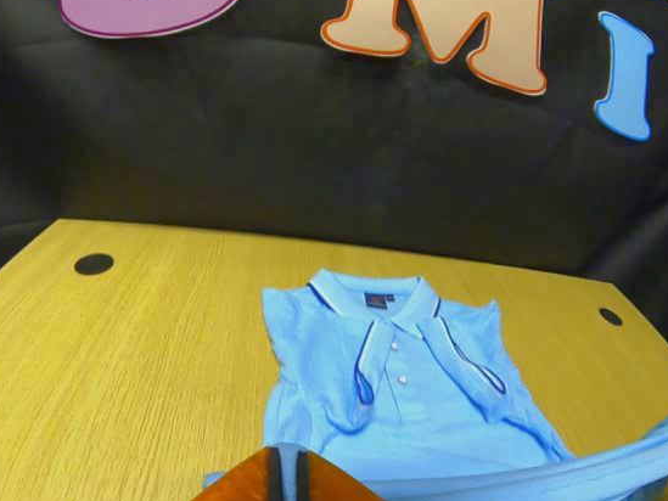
what is distance of the wooden table near 63,404 to the camera
=> 235 mm.
Checking: how far is point 181,133 from the light blue polo shirt near 409,398?
=> 453 mm.
From where this photo was taken, how far away is the light blue polo shirt near 409,398?
=> 317 mm.
depth of point 444,151
=> 521 mm.
What distance is point 340,200 from the camera at?
=> 559 mm.
Calculate the distance from the wooden table near 63,404 to point 444,151.
=> 557 mm.
does point 243,490 exceed 50 mm in distance from the camera
(yes/no)
=> Yes.
Is it the case that point 156,304 is closer to the camera than point 181,133? (yes/no)
=> Yes.
